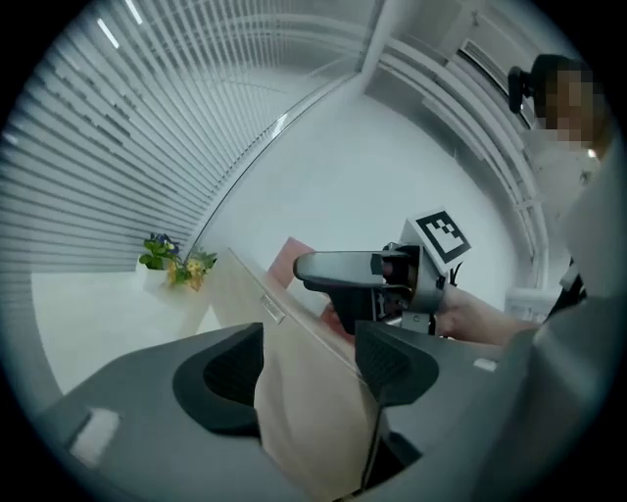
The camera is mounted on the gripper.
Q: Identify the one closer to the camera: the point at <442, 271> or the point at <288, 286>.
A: The point at <442, 271>, by the look of it.
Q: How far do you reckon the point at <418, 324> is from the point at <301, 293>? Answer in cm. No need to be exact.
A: About 21 cm apart.
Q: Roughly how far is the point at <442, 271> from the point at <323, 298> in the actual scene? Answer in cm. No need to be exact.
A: Somewhere around 20 cm.
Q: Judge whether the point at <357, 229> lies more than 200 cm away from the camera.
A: no
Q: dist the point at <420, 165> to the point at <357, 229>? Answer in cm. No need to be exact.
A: That's roughly 82 cm.
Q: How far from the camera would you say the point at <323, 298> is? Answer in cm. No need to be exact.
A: 26 cm or so.
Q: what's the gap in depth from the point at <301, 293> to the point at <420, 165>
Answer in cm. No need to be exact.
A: Looks like 65 cm.
